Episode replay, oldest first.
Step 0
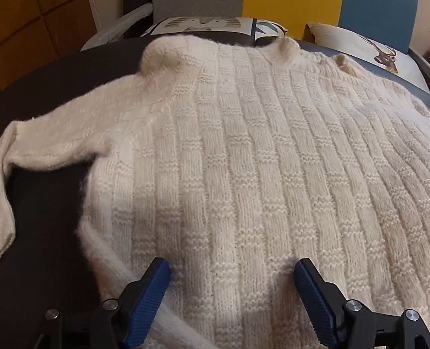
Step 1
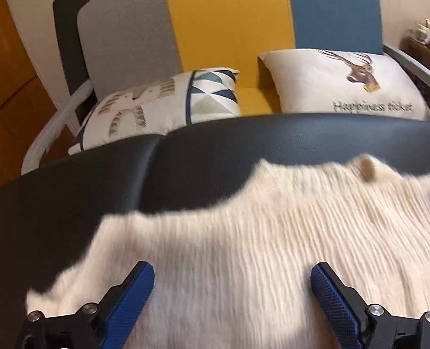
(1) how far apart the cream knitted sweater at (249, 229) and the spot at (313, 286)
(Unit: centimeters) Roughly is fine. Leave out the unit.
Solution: 5
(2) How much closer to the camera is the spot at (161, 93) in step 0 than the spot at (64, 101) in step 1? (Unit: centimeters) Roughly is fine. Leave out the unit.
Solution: 82
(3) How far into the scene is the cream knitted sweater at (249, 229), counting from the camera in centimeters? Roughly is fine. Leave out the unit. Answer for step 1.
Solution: 13
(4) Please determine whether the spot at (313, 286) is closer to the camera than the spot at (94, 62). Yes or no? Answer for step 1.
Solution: yes
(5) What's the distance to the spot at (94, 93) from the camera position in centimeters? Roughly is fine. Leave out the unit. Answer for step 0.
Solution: 23
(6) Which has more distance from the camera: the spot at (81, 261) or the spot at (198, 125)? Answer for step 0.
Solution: spot at (198, 125)
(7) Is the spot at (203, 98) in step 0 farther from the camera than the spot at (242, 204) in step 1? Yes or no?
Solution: yes
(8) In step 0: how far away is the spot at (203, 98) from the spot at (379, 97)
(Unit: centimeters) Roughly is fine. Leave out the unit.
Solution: 23
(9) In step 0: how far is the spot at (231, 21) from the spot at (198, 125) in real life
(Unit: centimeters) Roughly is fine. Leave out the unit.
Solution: 62
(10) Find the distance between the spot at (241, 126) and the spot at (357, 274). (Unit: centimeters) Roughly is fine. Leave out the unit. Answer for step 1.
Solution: 20
